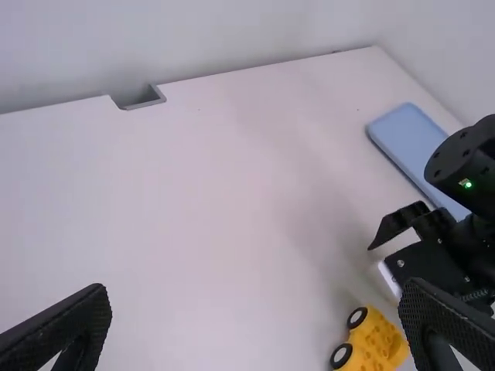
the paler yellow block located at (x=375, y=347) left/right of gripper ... Right.
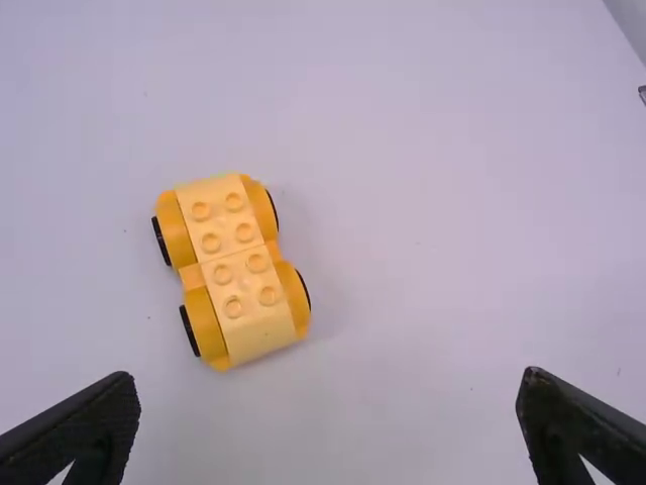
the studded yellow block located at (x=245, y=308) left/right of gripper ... Left.
